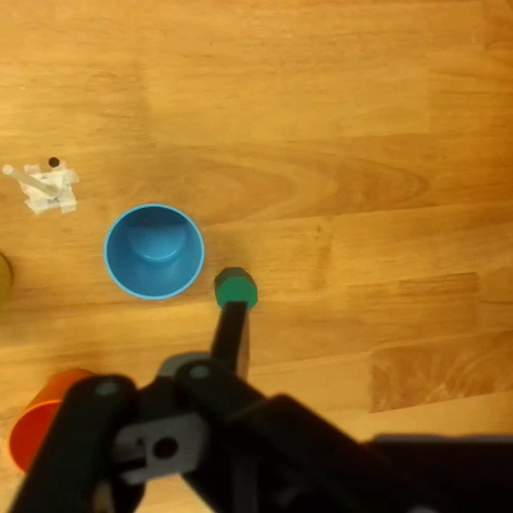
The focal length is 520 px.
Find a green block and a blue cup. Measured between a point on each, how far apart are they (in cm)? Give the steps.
Green block: pixel (234, 283), depth ≈ 48.1 cm
Blue cup: pixel (154, 243), depth ≈ 49.4 cm
Gap in the image plane ≈ 8.5 cm
Depth gap = 49.4 − 48.1 = 1.3 cm
Total distance = √(gap in the image plane² + depth gap²) = √(8.5² + 1.3²) = 8.6 cm
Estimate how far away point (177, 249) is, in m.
0.498
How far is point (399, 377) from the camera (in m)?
0.587
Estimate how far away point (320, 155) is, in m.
0.510
